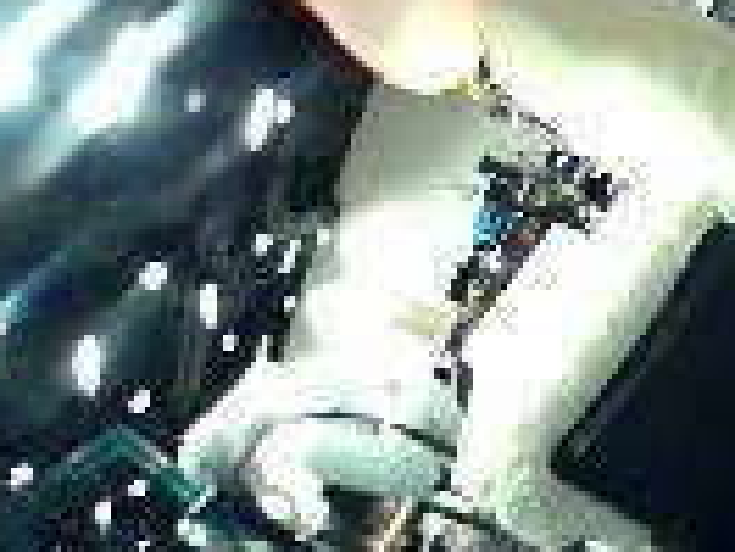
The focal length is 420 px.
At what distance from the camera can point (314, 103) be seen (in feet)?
17.01

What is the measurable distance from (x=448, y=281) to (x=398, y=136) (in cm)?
220.4

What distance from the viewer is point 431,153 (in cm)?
577.4

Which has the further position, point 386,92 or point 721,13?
point 386,92

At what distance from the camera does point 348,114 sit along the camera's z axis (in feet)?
19.37

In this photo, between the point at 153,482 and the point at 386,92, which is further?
the point at 386,92

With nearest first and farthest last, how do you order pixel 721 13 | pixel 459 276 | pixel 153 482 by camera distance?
pixel 721 13, pixel 153 482, pixel 459 276

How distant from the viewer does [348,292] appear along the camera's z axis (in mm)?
6637

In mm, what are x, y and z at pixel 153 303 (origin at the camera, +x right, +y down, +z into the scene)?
(-2233, 378, 4433)

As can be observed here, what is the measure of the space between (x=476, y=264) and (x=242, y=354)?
11.487 ft

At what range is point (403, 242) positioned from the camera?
6139mm

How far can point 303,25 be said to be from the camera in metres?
4.36

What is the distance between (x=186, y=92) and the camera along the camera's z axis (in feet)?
11.82

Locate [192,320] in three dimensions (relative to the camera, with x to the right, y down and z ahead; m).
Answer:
(-2.048, 0.584, 5.071)

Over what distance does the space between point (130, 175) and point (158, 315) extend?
5.311ft

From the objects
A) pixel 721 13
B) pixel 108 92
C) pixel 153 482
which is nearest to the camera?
pixel 721 13

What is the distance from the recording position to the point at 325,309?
6852 millimetres

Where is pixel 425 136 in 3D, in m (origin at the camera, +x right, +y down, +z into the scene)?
(0.792, -1.950, 5.781)

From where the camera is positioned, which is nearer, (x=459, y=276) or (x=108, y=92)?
(x=108, y=92)

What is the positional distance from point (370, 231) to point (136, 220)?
3348 mm

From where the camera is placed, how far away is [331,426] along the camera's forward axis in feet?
1.94

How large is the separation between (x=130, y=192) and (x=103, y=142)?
0.56m

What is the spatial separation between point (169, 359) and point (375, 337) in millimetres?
2742
